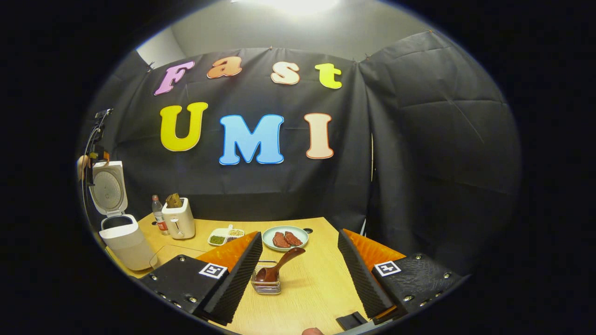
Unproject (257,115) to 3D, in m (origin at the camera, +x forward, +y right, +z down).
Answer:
(0.790, -0.243, -0.358)

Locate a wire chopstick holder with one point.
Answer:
[266,286]

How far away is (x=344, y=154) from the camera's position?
2.965ft

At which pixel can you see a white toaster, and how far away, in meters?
(178, 218), 0.443 meters

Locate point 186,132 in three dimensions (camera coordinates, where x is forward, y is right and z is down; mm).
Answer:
(662, -666, -246)

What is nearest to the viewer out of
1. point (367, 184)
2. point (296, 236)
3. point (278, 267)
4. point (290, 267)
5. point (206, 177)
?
point (278, 267)

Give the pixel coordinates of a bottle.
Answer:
(159,216)

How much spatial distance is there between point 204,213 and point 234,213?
19.0cm

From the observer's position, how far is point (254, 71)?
76.5 cm

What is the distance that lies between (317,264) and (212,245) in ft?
1.430

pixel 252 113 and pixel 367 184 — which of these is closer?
pixel 252 113

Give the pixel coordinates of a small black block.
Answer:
[351,320]

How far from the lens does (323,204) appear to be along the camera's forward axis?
2.970 ft

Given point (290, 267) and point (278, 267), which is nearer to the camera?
point (278, 267)

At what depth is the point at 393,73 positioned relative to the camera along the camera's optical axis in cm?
61.5

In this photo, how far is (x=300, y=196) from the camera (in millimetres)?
857

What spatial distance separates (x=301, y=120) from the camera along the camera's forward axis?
857 mm

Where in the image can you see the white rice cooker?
[125,239]

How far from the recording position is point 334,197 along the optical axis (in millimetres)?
895

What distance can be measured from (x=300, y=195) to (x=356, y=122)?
2.105 ft

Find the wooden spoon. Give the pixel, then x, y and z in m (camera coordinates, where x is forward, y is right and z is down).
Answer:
(280, 263), at (0.280, -0.044, 0.246)

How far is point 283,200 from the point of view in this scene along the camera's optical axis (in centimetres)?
83.3

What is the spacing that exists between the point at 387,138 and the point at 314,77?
692 mm
